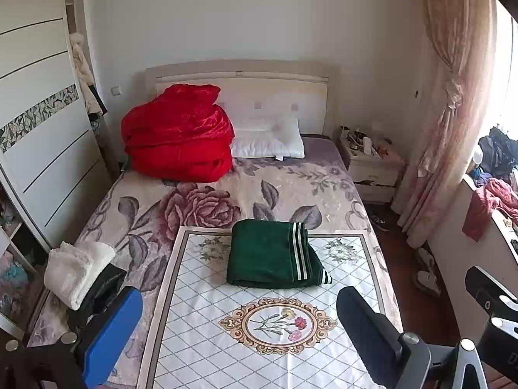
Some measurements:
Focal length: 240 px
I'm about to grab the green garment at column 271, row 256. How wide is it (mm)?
roughly 263 millimeters

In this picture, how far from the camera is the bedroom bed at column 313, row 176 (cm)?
Depth: 123.6 centimeters.

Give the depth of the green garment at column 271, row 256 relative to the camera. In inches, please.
I'd estimate 26.4 inches.

